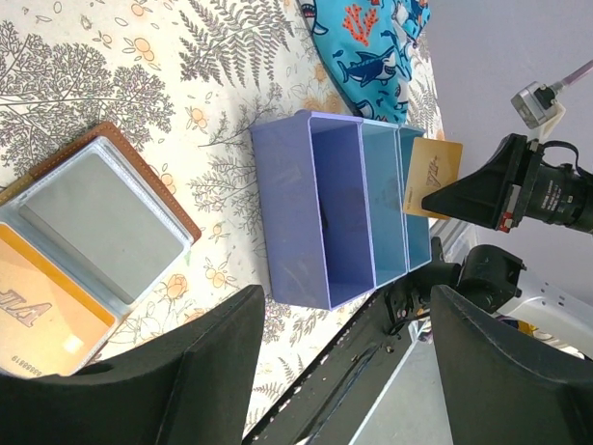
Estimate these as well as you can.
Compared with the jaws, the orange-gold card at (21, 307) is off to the left.
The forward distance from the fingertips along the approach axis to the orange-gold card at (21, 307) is 3cm.
